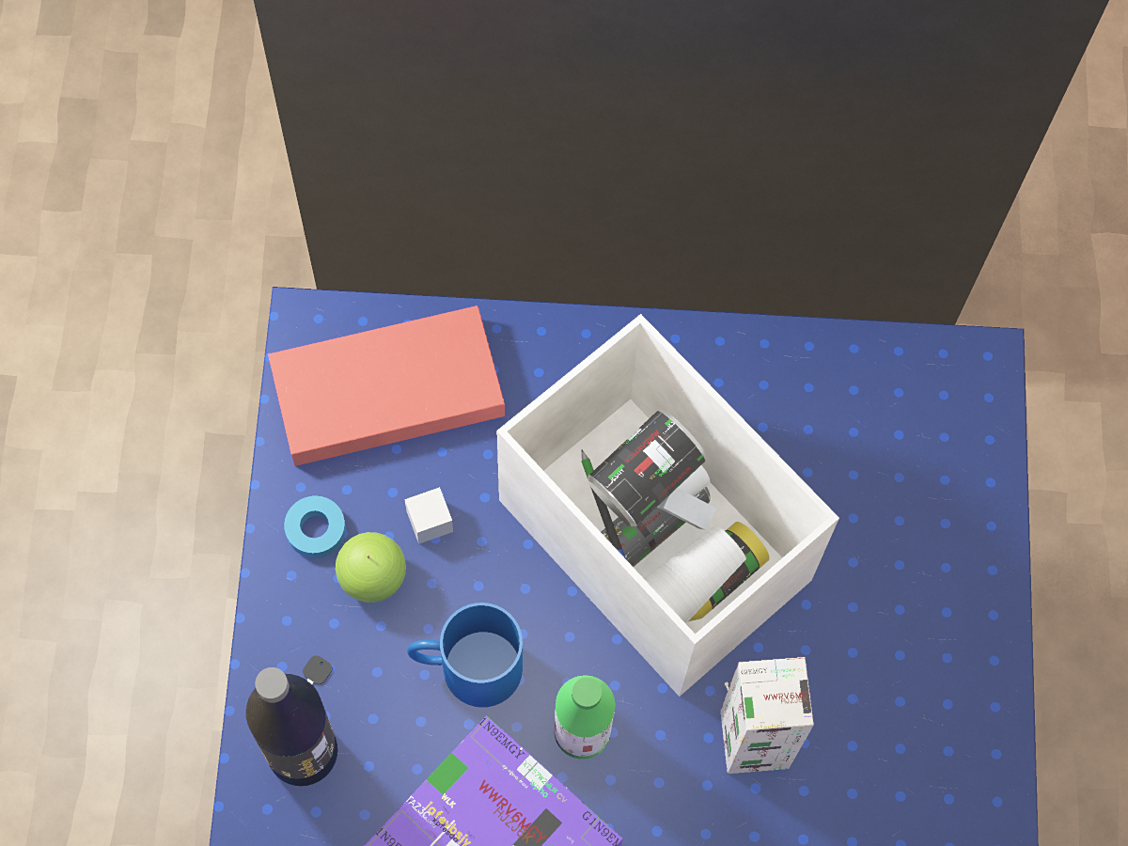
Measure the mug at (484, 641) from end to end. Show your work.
Real size ≈ 9.9 cm
Opposite edges: (447, 685), (509, 613)
Size in pixels = √((509 − 447)² + (685 − 613)²) = 95 px
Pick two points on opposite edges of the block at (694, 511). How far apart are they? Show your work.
Real size ≈ 5.3 cm
Opposite edges: (667, 497), (710, 520)
Size in pixels = √((710 − 667)² + (520 − 497)²) = 49 px
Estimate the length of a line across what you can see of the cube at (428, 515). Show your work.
Real size ≈ 5.1 cm
Opposite edges: (421, 493), (436, 537)
Size in pixels = √((436 − 421)² + (537 − 493)²) = 46 px
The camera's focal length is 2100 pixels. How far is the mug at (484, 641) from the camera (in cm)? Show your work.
Distance from the camera = focal length × real size / size in pixels = 2100 × 9.9 / 95 = 218.8 cm
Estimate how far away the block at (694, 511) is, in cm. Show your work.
Distance from the camera = focal length × real size / size in pixels = 2100 × 5.3 / 49 = 227.1 cm
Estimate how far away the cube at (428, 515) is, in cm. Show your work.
Distance from the camera = focal length × real size / size in pixels = 2100 × 5.1 / 46 = 232.8 cm
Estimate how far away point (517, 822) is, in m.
2.182
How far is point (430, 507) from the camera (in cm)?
232.1
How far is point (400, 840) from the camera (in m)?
2.173
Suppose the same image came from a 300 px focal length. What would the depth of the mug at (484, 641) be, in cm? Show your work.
Distance from the camera = focal length × real size / size in pixels = 300 × 9.9 / 95 = 31.3 cm
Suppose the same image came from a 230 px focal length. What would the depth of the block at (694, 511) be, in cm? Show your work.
Distance from the camera = focal length × real size / size in pixels = 230 × 5.3 / 49 = 24.9 cm
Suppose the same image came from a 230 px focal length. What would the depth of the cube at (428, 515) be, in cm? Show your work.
Distance from the camera = focal length × real size / size in pixels = 230 × 5.1 / 46 = 25.5 cm
